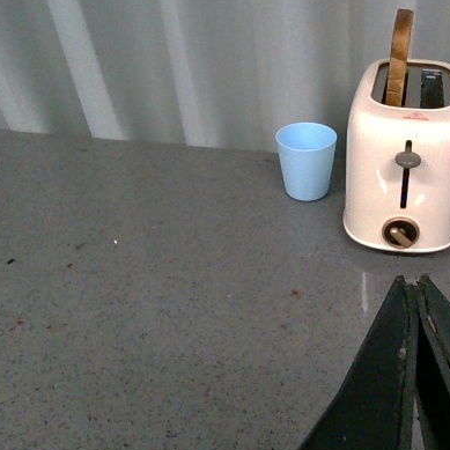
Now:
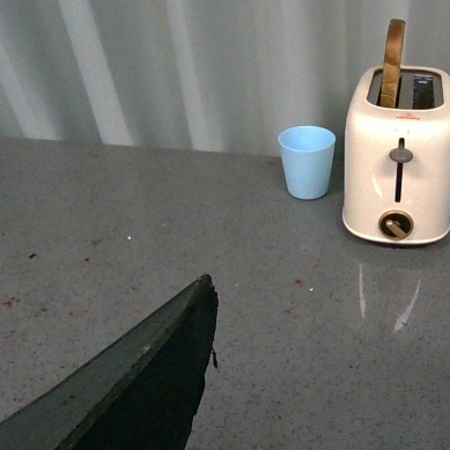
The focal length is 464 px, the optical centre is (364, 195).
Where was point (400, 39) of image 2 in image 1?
[408, 32]
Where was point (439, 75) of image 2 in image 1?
[448, 70]
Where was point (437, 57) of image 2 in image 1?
[447, 51]
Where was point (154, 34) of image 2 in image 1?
[145, 22]
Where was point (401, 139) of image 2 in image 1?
[409, 142]
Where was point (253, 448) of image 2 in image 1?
out of view
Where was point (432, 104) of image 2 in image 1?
[441, 102]
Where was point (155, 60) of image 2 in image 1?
[146, 50]
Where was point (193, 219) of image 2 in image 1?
[185, 221]
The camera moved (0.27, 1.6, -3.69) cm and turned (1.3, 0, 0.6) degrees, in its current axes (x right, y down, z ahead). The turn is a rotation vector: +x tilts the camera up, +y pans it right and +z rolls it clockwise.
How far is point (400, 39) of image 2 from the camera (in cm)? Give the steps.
Same point in image 1: (408, 32)
Lens distortion: small
Corrected for the turn = (408, 32) rotated by (-1.3, 0, -0.6) degrees = (406, 43)
Disparity in x = 406 - 400 = 6 px, too small to triangulate
Estimated depth: about 52.6 cm
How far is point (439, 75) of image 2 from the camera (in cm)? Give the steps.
Same point in image 1: (448, 70)
Lens distortion: small
Corrected for the turn = (448, 70) rotated by (-1.3, 0, -0.6) degrees = (446, 80)
Disparity in x = 446 - 439 = 7 px, too small to triangulate
Estimated depth: about 62.5 cm
